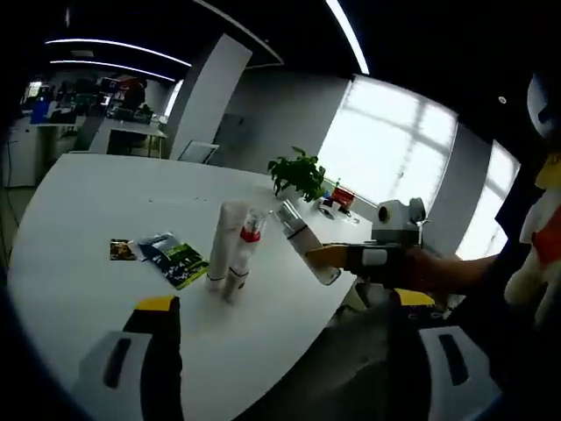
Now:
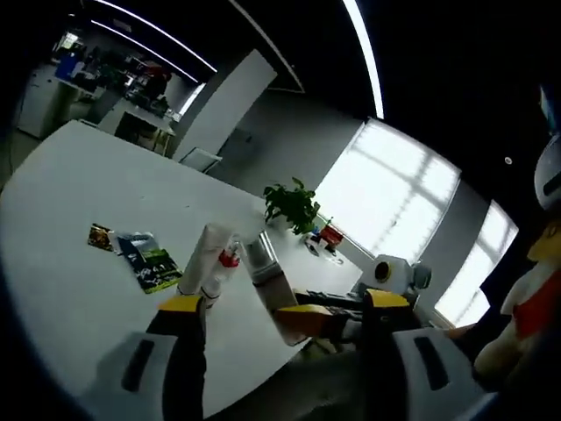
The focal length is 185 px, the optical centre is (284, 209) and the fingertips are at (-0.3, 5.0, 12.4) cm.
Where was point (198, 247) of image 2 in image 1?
[219, 229]
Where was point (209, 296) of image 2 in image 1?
[238, 275]
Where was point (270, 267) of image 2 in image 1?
[297, 221]
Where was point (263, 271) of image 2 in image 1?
[293, 224]
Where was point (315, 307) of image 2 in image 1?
[337, 245]
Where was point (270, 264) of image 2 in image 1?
[297, 220]
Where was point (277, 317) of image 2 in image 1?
[310, 258]
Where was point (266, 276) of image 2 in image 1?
[296, 228]
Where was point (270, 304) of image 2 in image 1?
[303, 250]
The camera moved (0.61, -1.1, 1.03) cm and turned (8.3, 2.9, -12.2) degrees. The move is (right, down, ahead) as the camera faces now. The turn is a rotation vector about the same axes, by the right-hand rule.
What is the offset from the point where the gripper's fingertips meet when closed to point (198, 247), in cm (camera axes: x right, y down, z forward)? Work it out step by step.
Match in image 1: (219, 229)
Lens distortion: small
Corrected for the turn = (219, 229) rotated by (-8.3, -2.9, 12.2) degrees = (201, 241)
Parallax in y = 241 - 247 = -6 px, too small to triangulate
Depth: about 25.5 cm
Right of the camera: about -13.0 cm
Down from the camera: about 5.7 cm
Offset = (right, down, depth) - fingertips = (-13.0, 5.7, 25.5) - (-0.3, 5.0, 12.4) = (-12.7, 0.7, 13.1) cm
Is that point where the fingertips would close? no
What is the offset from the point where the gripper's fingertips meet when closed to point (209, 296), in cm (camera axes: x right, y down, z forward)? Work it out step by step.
Match in image 1: (238, 275)
Lens distortion: too large to triangulate
Depth: about 25.5 cm
Right of the camera: about -12.0 cm
Down from the camera: about 13.9 cm
Offset = (right, down, depth) - fingertips = (-12.0, 13.9, 25.5) - (-0.3, 5.0, 12.4) = (-11.7, 8.9, 13.1) cm
Is that point where the fingertips would close? no
